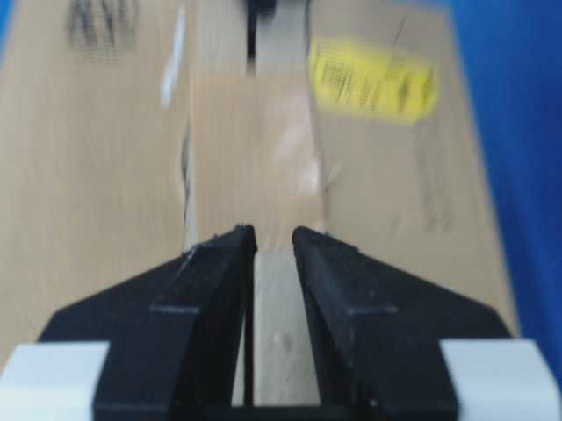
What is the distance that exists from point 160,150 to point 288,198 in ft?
0.193

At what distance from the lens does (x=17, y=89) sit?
0.257m

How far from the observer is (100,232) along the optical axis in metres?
0.225

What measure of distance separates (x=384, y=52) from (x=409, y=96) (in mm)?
30

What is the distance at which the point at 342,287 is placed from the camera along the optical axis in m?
0.110

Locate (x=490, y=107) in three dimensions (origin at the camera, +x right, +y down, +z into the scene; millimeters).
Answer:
(167, -87, 446)

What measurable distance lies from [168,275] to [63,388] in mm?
40

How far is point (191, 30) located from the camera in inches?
10.90

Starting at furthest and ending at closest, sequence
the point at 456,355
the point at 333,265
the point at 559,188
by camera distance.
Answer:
the point at 559,188, the point at 333,265, the point at 456,355

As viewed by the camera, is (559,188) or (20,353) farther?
(559,188)

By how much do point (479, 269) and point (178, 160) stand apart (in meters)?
0.135

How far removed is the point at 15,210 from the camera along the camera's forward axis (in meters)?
0.227

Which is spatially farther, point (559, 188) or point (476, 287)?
point (559, 188)

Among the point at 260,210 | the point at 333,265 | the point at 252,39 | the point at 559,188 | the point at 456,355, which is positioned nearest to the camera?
the point at 456,355

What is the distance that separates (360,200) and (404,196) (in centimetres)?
2.2

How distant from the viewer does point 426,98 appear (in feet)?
0.943

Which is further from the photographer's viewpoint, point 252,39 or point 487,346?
point 252,39

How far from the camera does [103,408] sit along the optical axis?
7.8 cm

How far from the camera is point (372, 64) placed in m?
0.289

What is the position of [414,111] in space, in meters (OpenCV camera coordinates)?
(0.068, -0.053, 0.281)

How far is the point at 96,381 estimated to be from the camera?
0.259 feet

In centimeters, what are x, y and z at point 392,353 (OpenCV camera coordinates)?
(1.7, 2.0, 8.6)

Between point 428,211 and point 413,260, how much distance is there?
27 millimetres
